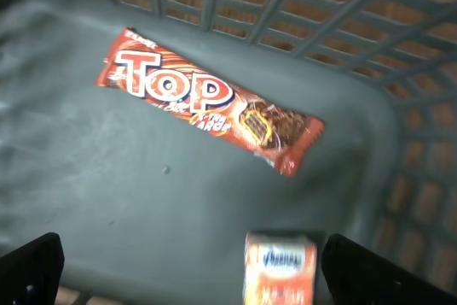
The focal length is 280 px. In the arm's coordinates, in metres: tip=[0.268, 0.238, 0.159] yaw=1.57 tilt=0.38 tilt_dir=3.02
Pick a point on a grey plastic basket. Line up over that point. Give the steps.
Grey plastic basket: pixel (78, 164)
Where the gripper would land: (181, 178)
Error right in the image ≈ -0.087 m
Error up in the image ≈ 0.012 m
Image right, in the arm's axes = (cos(yaw), sin(yaw)) = (cos(1.57), sin(1.57)) = (0.001, 1.000)
Image up, in the arm's axes = (-sin(yaw), cos(yaw)) = (-1.000, 0.001)
Move = error right × image right + error up × image up = -0.087 × (0.001, 1.000) + 0.012 × (-1.000, 0.001) = (-0.012, -0.087) m
New position = tip + move = (0.268, 0.238) + (-0.012, -0.087) = (0.256, 0.151) m
Length of the move = √((-0.012)² + (-0.087)²) = 0.088 m
Lined up already (within 0.02 m)? 0.088 ≥ 0.02, so no
